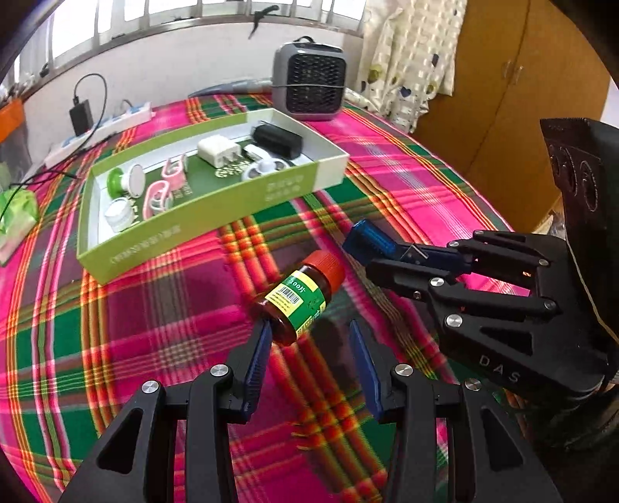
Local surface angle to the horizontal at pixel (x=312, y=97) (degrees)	84
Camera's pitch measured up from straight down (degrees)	39
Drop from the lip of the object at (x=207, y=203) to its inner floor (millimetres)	33
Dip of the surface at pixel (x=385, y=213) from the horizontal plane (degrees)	0
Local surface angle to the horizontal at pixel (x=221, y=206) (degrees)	88
